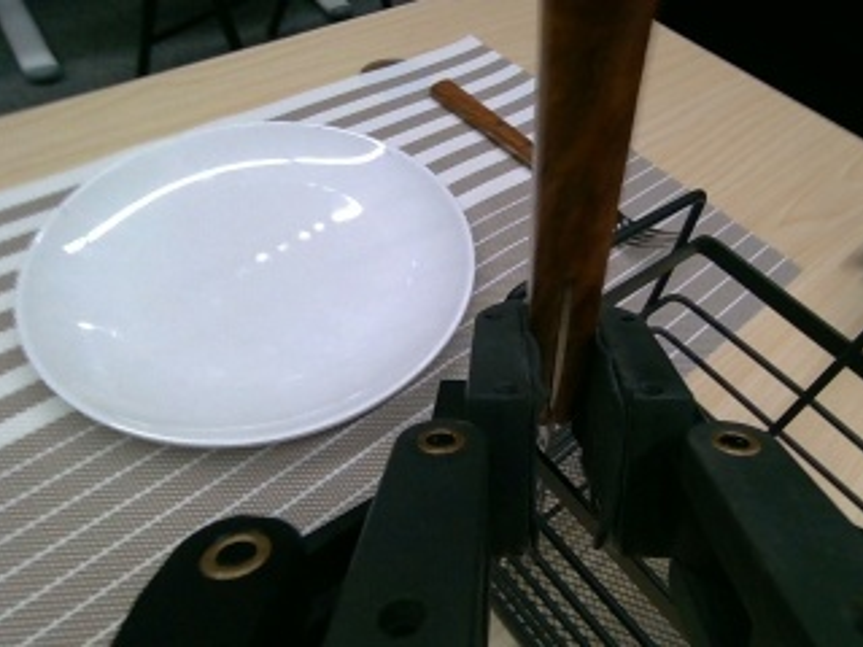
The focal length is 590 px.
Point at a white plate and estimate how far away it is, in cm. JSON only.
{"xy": [244, 270], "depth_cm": 28.6}
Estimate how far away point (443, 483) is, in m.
0.063
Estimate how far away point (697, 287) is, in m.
0.324
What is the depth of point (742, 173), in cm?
39.1
